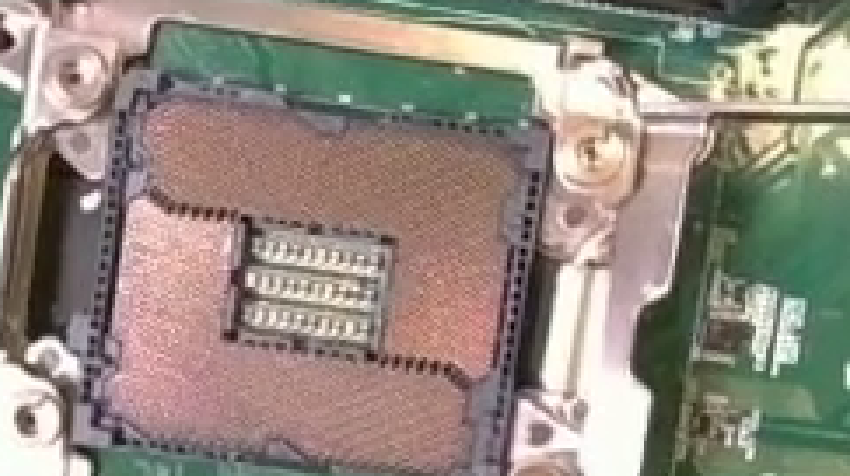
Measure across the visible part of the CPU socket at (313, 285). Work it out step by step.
Real size ≈ 8.6 cm
Edges: (0, 242), (634, 330)
Size in pixels = √((634 - 0)² + (330 - 242)²) = 640 px
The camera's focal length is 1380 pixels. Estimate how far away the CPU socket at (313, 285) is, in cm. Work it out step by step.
Depth = focal length · real size / size in pixels = 1380 · 8.6 / 640 = 18.5 cm
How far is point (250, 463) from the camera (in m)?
0.193
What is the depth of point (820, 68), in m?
0.188
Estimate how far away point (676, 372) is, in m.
0.193
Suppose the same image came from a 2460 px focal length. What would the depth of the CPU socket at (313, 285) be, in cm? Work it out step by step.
Depth = focal length · real size / size in pixels = 2460 · 8.6 / 640 = 33.1 cm
